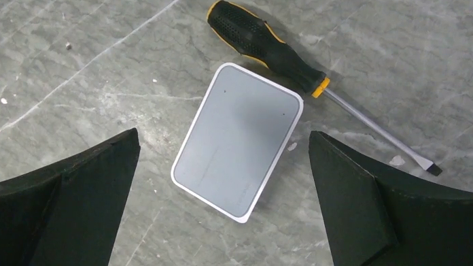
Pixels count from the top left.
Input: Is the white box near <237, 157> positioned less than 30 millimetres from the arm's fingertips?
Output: No.
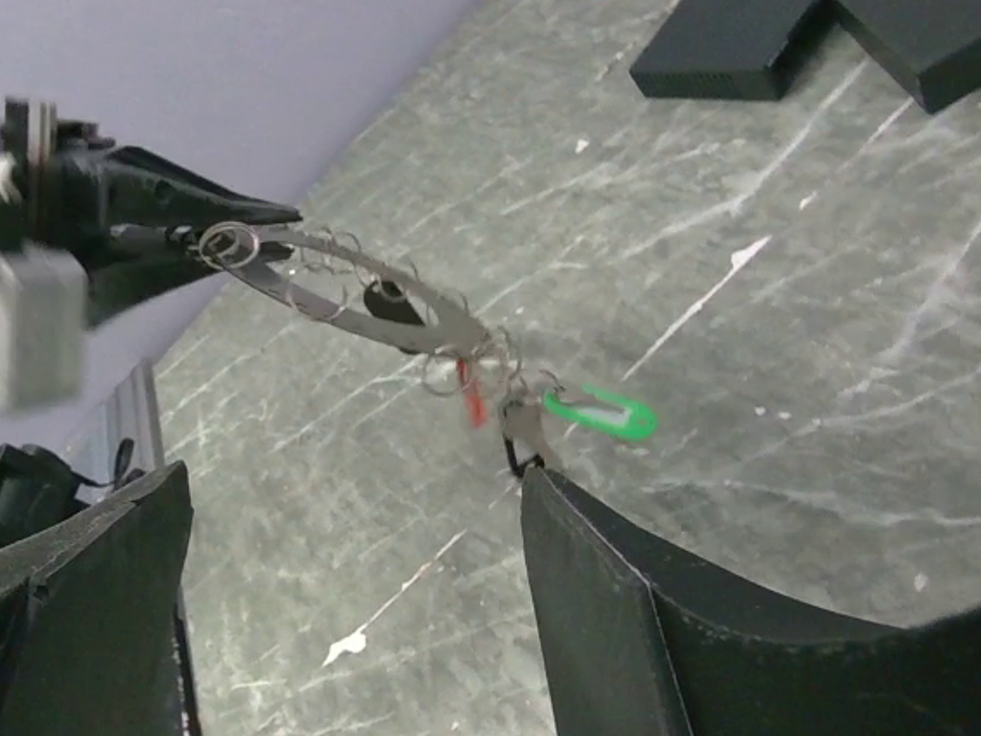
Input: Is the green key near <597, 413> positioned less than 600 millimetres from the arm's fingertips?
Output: Yes.
